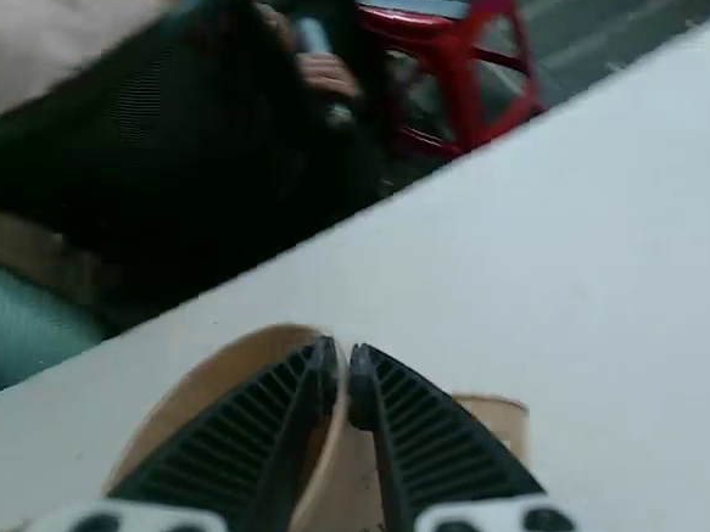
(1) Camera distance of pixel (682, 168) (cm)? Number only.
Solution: 43
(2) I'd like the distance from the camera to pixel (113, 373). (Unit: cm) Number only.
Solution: 52
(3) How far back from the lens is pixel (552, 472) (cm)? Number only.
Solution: 36
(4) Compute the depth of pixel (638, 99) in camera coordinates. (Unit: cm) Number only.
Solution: 47
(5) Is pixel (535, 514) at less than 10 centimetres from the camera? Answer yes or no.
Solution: yes
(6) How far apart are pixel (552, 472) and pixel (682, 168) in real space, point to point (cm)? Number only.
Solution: 25
